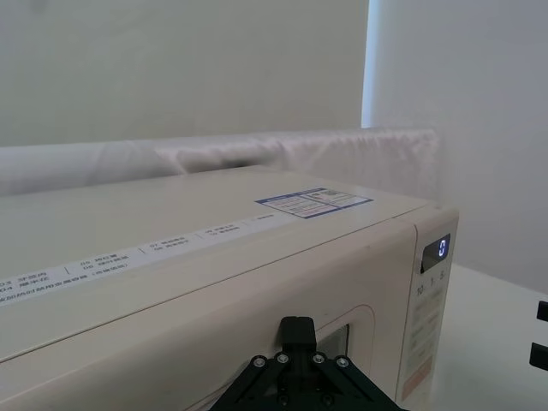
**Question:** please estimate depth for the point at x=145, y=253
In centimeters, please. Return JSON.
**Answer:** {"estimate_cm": 19.8}

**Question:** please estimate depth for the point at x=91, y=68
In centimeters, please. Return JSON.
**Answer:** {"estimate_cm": 45.6}

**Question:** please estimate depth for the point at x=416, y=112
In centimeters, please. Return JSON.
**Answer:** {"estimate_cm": 89.7}

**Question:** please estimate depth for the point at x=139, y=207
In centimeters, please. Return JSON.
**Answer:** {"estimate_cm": 29.0}

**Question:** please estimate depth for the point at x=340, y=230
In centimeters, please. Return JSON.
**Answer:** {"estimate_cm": 24.0}

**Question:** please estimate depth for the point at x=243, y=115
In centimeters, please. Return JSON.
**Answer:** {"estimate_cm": 65.2}

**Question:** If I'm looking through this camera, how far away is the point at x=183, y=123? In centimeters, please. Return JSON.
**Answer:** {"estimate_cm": 56.6}

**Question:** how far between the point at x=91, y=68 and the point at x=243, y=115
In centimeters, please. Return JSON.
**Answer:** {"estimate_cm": 27.2}

